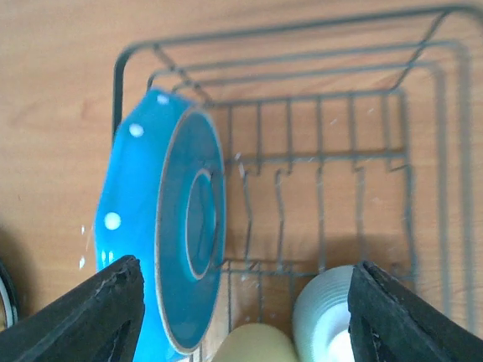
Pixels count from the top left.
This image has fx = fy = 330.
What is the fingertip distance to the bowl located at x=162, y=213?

around 87 mm

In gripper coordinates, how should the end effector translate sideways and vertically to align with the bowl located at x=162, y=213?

44 mm left, 31 mm down

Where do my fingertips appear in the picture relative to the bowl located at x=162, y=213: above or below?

below

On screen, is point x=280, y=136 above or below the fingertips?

above

